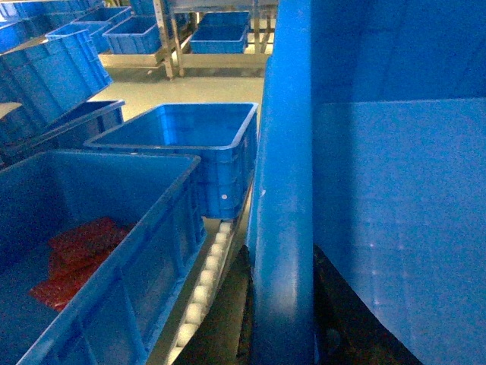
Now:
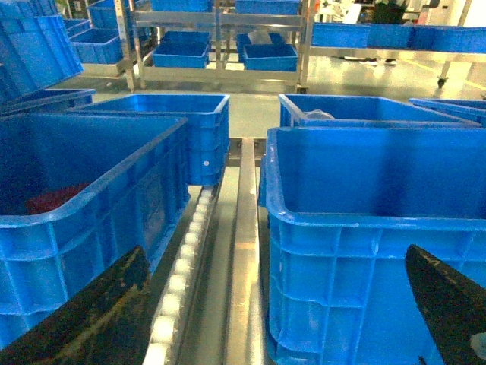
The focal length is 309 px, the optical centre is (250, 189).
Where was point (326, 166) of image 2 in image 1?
hidden
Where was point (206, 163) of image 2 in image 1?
[224, 196]
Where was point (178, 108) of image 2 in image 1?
[205, 118]
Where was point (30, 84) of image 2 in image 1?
[56, 111]
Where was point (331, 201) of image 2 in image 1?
hidden
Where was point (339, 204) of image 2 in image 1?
hidden
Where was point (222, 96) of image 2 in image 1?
[250, 106]
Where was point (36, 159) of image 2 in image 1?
[59, 194]
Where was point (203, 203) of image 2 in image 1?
[219, 242]
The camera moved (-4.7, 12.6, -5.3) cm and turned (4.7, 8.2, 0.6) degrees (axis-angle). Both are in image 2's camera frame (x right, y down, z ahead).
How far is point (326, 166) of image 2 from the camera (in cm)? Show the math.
Same point in image 1: hidden, so can't triangulate
Depth by eye ≈ 54.0 cm
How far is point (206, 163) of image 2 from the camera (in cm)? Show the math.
Same point in image 1: (224, 196)
Lens distortion: small
With the camera's turn undone = (224, 196) rotated by (-4.7, -8.2, -0.6) degrees = (179, 222)
Shift in y = 222 - 163 = 59 px
Pixels from centre = 222 - 189 = 33 px
Depth = (focal length * move down - pixels from centre * move ahead) / shift = (309 * 12.6 - 33 * (-5.3)) / 59 = (3893.4 - (-174.9)) / 59 = 4068.3 / 59 = 69.0 cm
